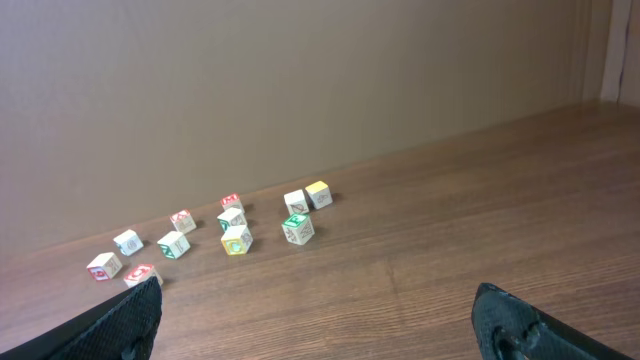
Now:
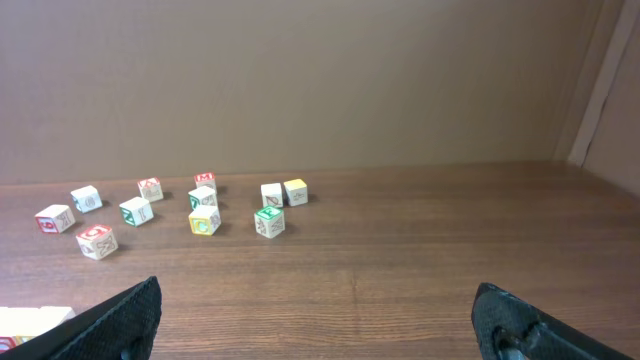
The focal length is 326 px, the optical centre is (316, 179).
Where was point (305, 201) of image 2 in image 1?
[330, 201]
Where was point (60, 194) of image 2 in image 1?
[104, 243]
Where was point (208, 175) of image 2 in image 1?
[233, 196]
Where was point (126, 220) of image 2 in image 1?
[166, 255]
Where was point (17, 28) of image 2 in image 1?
[38, 102]
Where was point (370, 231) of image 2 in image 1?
[399, 217]
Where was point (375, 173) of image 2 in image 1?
[395, 158]
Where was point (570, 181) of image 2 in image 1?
[606, 120]
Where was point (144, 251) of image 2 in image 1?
[187, 281]
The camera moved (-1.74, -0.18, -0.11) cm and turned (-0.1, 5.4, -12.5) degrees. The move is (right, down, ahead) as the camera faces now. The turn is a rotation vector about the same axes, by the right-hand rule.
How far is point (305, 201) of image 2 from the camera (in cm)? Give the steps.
In image 1: (330, 201)
Lens distortion: small
Corrected for the turn = (330, 201) rotated by (0.1, -5.4, 12.5) degrees = (294, 200)
Parallax in x = 294 − 305 = -11 px
Pixels from centre = 294 − 316 = -22 px
Depth = (focal length × move right − pixels from centre × move ahead) / parallax = (326 × (-1.74) − (-22) × (-0.11)) / (-11) = (-567.24 − 2.42) / (-11) = -569.66 / (-11) = 51.8 cm
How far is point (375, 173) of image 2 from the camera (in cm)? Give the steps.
In image 1: (395, 158)
Lens distortion: small
Corrected for the turn = (395, 158) rotated by (0.1, -5.4, 12.5) degrees = (366, 172)
Parallax in x = 366 − 375 = -9 px, too small to triangulate
Depth ≈ 61.1 cm
